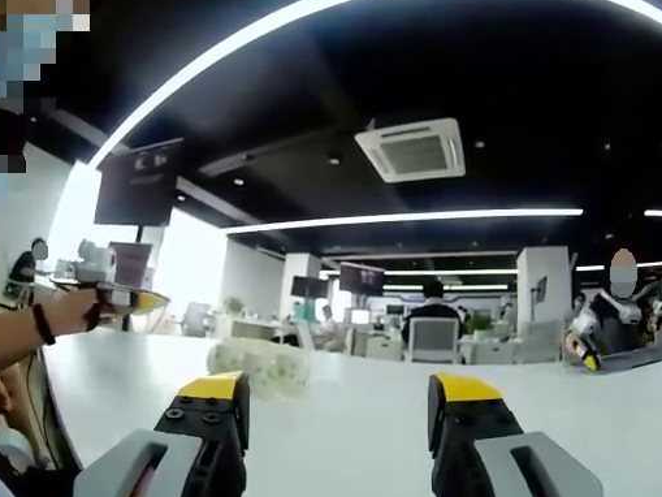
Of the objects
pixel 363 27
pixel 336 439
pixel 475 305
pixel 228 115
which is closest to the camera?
pixel 336 439

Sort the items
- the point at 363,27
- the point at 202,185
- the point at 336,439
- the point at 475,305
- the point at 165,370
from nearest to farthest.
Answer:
the point at 336,439
the point at 165,370
the point at 363,27
the point at 202,185
the point at 475,305

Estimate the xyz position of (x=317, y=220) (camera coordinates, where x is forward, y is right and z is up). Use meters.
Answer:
(5.094, -0.239, 0.519)

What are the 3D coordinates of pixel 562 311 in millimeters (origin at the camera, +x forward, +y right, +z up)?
(4304, 5022, -1362)

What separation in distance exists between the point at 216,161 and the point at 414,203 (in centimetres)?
317.0

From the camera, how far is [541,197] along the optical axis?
3.161m

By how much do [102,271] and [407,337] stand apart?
8.872ft

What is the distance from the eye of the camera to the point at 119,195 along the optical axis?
96.1 cm

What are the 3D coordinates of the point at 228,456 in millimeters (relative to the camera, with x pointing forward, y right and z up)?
(61, -31, -62)

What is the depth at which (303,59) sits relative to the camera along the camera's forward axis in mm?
2022

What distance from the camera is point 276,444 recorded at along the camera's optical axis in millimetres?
277

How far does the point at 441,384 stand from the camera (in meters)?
0.093

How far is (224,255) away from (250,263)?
2.151 ft

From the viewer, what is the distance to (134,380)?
0.354 m

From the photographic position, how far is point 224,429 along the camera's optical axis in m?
0.068

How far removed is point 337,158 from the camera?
3.212m

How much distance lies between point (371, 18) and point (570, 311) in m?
6.460

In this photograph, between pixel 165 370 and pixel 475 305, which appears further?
pixel 475 305

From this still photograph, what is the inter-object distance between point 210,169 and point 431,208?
366.4 cm

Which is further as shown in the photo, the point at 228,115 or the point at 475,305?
the point at 475,305

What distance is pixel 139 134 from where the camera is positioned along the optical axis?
312.8cm

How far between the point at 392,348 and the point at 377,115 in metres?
2.578
